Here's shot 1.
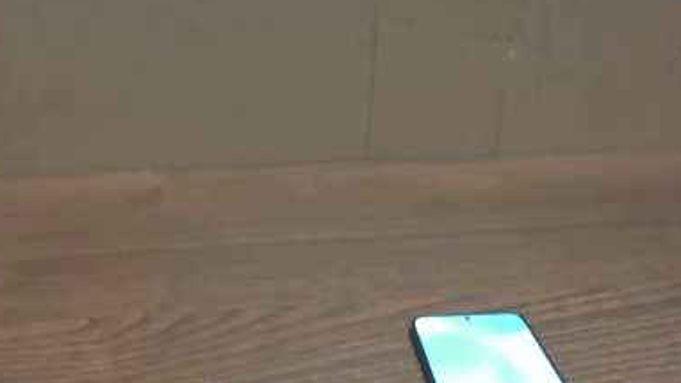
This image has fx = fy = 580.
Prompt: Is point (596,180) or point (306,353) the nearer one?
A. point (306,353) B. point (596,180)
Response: A

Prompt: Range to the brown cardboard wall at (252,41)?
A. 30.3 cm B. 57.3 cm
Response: B

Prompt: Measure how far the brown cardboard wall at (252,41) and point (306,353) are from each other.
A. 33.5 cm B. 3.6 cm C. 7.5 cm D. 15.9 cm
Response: A

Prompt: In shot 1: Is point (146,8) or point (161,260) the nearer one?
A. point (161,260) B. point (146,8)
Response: A

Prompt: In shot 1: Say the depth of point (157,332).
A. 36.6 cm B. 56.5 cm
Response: A

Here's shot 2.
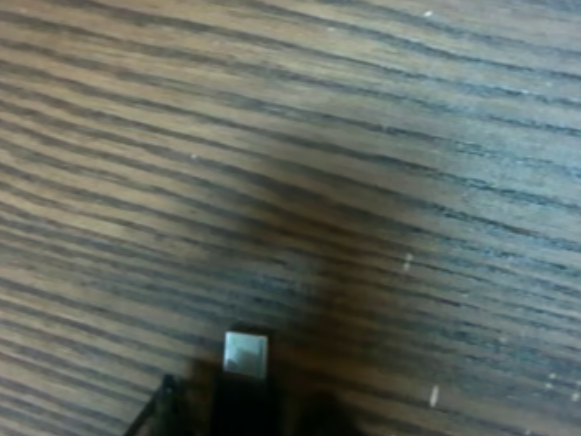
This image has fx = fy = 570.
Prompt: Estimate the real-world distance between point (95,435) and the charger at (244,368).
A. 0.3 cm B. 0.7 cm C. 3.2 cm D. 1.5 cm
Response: C

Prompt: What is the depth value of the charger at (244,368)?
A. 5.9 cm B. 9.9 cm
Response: B

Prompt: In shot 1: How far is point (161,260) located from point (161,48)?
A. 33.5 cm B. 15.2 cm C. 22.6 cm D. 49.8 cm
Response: C

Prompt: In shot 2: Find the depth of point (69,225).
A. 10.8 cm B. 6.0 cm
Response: A

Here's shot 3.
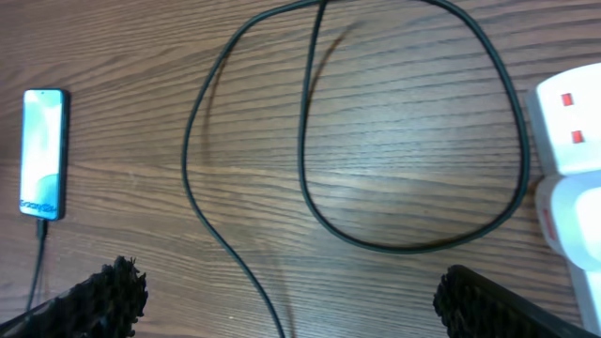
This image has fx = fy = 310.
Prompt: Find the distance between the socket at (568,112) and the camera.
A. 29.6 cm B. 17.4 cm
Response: B

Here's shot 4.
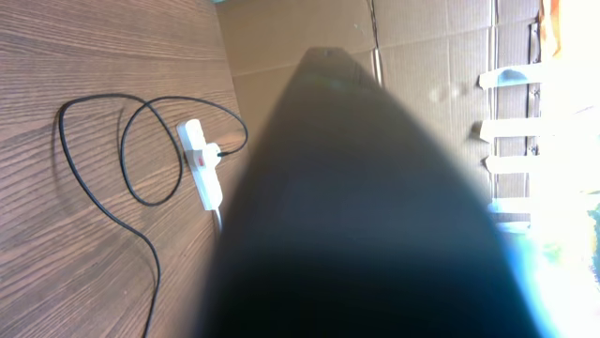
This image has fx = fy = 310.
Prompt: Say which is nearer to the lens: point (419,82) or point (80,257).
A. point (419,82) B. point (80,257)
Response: B

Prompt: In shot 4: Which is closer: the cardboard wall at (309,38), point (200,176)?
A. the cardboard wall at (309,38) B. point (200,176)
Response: B

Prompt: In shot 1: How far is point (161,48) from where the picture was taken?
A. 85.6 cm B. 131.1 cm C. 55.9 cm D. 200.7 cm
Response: C

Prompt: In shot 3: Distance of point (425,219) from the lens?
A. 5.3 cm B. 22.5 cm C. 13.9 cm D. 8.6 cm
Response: B

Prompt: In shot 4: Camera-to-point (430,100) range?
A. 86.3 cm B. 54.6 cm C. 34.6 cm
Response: A

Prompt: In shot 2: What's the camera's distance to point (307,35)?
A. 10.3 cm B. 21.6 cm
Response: A

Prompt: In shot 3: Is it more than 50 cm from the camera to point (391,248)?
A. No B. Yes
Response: A

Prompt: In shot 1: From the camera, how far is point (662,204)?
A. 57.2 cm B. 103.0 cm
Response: A

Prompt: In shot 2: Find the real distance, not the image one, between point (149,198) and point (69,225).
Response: 1.7 cm.

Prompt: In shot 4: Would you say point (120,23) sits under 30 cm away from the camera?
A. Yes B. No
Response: B

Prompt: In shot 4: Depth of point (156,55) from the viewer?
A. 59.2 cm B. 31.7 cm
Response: A

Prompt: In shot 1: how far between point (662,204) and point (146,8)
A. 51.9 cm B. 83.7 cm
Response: A

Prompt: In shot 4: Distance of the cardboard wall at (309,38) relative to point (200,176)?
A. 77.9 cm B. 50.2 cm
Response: B

